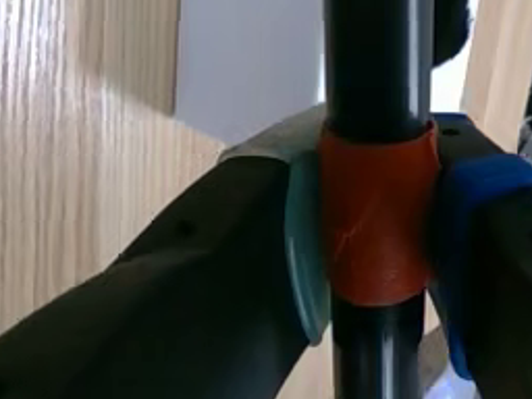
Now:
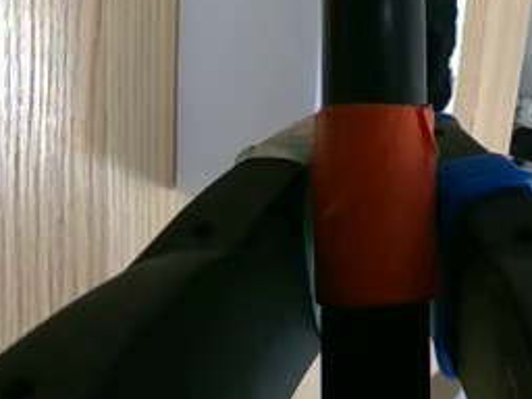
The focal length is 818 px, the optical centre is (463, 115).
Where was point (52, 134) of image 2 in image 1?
[44, 47]
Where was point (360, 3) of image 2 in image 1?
moved
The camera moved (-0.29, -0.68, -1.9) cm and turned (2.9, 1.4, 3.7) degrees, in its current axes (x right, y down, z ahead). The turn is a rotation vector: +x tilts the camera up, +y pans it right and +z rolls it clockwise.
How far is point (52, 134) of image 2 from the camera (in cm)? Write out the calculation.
In image 1: (44, 47)
Lens distortion: too large to triangulate
Depth: about 30.3 cm
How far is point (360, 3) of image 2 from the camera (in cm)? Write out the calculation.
In image 1: it moved, so can't triangulate
Depth: about 10.6 cm
